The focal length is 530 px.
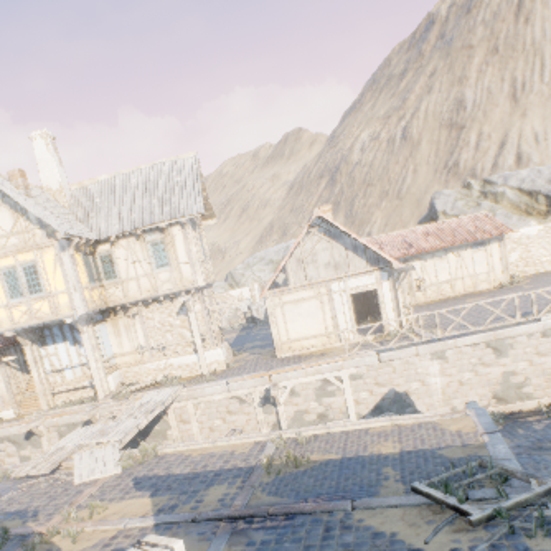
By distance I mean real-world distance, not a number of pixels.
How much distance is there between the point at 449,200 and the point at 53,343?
111ft

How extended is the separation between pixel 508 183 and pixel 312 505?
39.5 metres

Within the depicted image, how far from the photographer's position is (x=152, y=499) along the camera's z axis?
1025cm

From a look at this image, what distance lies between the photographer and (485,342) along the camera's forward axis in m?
20.6

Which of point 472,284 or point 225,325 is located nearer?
point 472,284

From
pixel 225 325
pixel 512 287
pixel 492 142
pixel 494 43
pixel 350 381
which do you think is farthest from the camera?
pixel 494 43

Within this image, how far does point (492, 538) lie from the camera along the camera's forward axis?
6.78 meters

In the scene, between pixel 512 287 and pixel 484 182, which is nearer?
pixel 512 287

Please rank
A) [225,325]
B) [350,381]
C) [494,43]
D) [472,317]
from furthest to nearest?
[494,43] > [225,325] > [472,317] > [350,381]

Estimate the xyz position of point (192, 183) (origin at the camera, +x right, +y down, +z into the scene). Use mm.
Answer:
(-3858, -3881, 24720)

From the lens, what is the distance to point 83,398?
2282cm

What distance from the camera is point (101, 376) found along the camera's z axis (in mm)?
22638

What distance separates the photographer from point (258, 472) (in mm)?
10644

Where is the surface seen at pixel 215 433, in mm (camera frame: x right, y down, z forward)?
(-2520, 6570, 20906)

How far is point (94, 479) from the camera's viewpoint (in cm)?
1218

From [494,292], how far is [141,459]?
80.4 feet

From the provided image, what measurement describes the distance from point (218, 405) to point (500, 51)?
73298mm

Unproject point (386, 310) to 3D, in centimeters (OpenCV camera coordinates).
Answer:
(489, 179, 2429)

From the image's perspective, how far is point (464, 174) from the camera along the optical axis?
66299 mm

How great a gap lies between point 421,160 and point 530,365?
57641 mm

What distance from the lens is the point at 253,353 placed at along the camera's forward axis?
89.3ft

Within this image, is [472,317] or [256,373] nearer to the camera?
[256,373]

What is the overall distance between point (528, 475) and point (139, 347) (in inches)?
770
